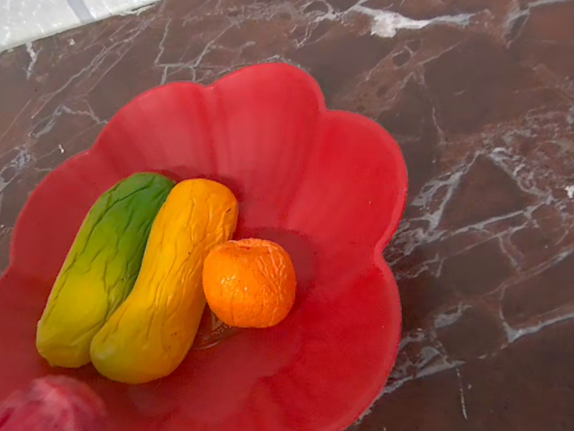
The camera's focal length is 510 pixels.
In terms of the image's left and right, which way does the green-yellow oblong fruit at (104, 258) go to reach the red scalloped fruit bowl at (265, 393)?
A. left
B. right
B

Is the small orange at (250, 283) too wide to be grasped by fingers that can open only to 0.03 m?
A. No
B. Yes
B

For a robot that picked up the green-yellow oblong fruit at (104, 258), which way would it carry it to reach the small orange at (250, 283), left or right in the frame?
A. left
B. right
B

